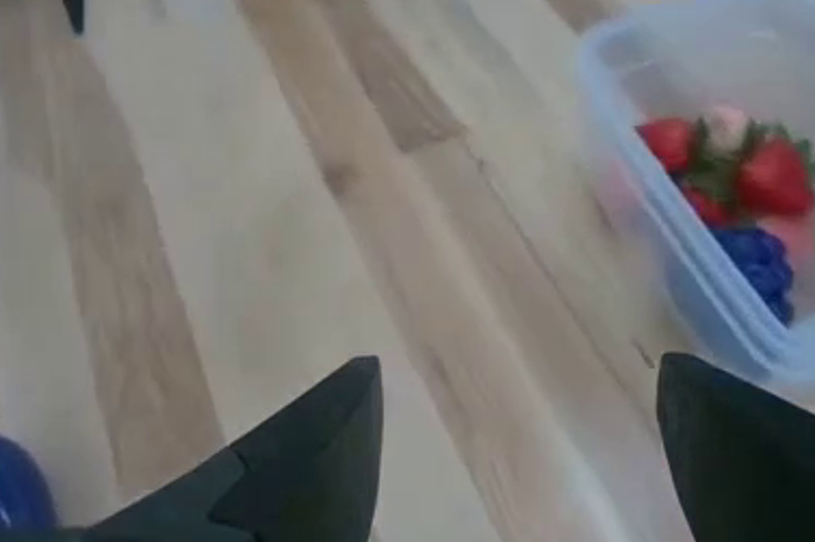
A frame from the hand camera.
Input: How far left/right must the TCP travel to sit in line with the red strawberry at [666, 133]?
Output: right: 9.0 centimeters
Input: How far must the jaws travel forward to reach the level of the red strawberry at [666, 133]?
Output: about 24.4 centimeters
